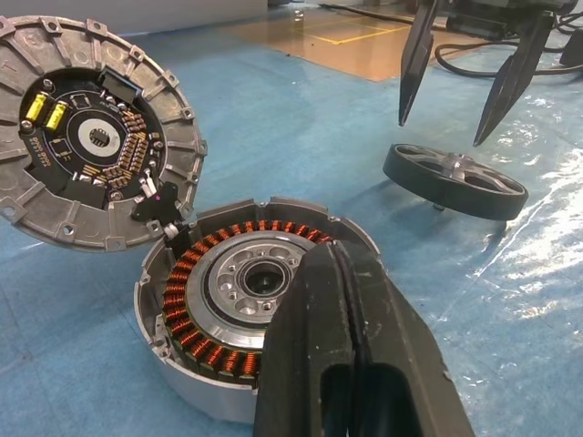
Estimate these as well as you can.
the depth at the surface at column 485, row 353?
15.1 cm, roughly.
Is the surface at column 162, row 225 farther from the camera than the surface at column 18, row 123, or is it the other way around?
The surface at column 162, row 225, it's more distant.
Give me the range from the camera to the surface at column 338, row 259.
8.6 cm.
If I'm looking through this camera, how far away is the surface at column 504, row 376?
About 14.4 cm from the camera.
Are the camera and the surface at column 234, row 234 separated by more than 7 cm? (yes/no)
yes
